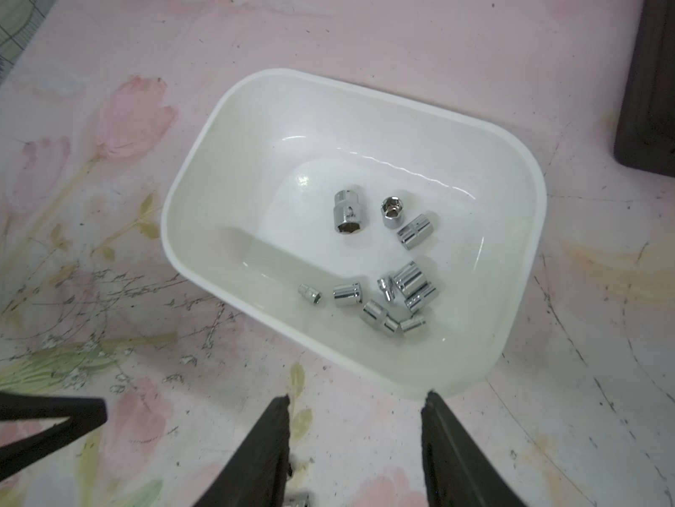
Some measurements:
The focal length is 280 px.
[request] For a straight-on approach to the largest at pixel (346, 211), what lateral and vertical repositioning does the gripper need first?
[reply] left by 0.7 cm, up by 0.5 cm
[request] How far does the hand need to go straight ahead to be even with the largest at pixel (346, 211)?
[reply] 17.2 cm
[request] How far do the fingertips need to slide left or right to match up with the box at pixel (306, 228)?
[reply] left by 4.4 cm
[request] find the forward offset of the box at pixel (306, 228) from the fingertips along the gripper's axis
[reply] 17.7 cm
